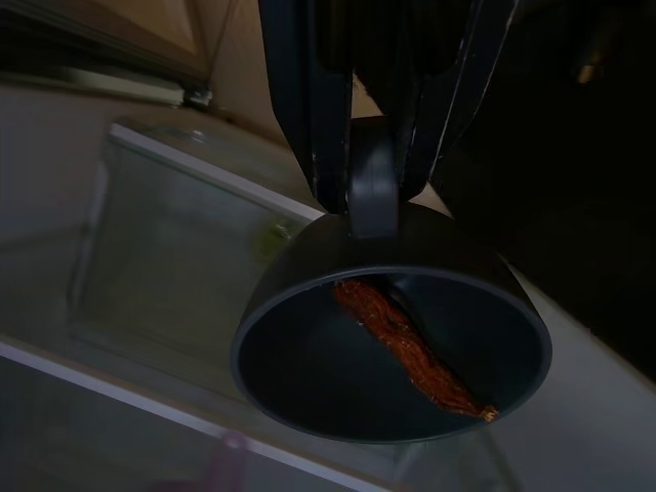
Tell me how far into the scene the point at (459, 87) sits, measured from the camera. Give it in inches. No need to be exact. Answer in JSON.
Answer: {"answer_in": 3}
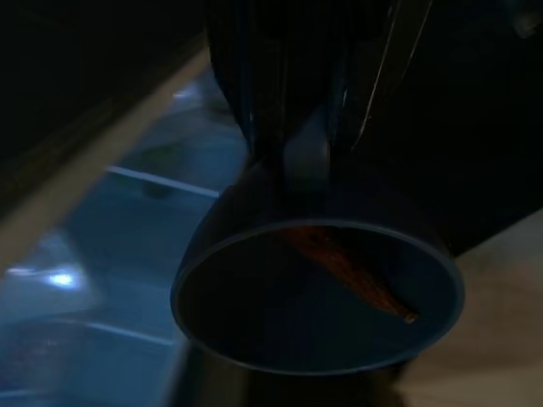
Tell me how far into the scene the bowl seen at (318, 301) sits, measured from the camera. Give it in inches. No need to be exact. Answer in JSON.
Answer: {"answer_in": 6}
